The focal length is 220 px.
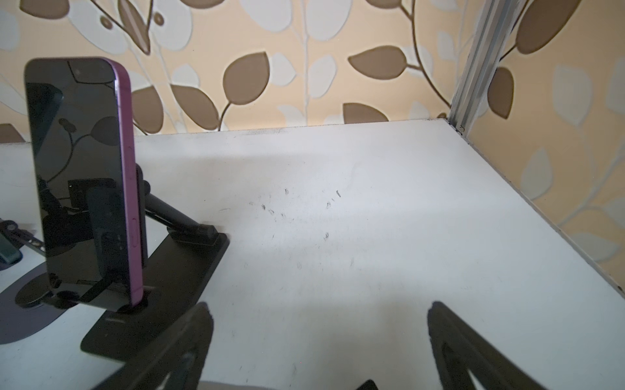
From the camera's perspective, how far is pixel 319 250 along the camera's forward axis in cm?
22.9

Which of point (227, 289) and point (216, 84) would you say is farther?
point (216, 84)

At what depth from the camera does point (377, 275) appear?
0.206 metres

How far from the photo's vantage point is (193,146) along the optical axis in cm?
40.6

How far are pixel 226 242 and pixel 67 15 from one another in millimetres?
465

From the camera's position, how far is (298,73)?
41.8cm

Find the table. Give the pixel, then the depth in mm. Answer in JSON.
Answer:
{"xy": [372, 237], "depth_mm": 238}

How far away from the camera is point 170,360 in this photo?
7.1 cm

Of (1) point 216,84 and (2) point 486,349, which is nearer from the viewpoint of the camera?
(2) point 486,349

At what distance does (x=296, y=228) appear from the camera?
0.251 m

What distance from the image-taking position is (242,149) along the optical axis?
38.9cm

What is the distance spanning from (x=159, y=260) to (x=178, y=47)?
0.358m

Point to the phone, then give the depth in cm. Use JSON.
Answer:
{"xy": [78, 176], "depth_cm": 13.5}

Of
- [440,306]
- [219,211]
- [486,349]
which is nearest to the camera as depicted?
[486,349]

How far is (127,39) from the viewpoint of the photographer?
0.380m

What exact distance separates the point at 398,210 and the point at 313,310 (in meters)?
0.147

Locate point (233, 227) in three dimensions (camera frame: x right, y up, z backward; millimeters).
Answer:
(-101, -43, -257)

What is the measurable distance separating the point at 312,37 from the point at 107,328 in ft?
1.446

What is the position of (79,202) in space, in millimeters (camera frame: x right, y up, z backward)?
(-151, -8, -137)
